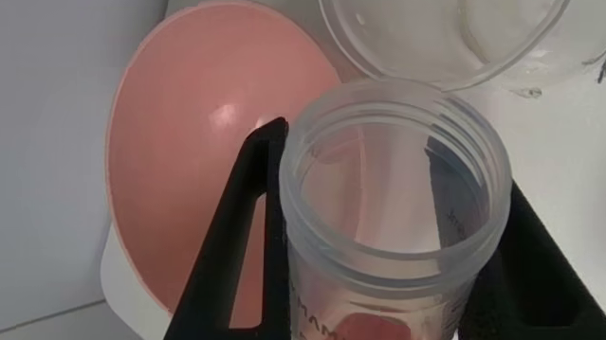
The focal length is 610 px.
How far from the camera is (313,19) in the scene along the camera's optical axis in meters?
0.320

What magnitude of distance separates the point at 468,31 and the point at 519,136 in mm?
52

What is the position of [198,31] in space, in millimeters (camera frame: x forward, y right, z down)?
(276, -47, -62)

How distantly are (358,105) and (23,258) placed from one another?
1.110 ft

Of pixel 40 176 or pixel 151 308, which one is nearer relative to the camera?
pixel 40 176

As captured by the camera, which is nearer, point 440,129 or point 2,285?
point 440,129

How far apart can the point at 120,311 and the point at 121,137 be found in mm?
177

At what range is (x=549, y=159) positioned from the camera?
260 mm

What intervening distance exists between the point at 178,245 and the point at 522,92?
0.183 metres

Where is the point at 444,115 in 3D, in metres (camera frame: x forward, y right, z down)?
(0.107, 0.025, -0.010)

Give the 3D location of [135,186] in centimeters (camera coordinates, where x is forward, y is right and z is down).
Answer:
(31.6, -8.6, 0.8)

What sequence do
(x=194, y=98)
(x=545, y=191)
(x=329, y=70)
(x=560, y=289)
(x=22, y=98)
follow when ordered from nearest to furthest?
(x=560, y=289) < (x=329, y=70) < (x=545, y=191) < (x=194, y=98) < (x=22, y=98)

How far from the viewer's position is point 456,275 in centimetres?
8.5

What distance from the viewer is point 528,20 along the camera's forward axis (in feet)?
0.840

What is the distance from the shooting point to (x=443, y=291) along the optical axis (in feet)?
0.283

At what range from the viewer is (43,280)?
0.408 meters

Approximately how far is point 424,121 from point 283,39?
159 millimetres

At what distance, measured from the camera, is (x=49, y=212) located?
0.386m

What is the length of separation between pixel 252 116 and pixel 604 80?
16.5 centimetres

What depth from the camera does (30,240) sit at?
0.384 metres

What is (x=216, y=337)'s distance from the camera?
0.251 ft

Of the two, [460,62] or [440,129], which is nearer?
[440,129]

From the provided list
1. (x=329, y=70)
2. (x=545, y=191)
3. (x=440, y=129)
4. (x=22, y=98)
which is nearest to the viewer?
(x=440, y=129)
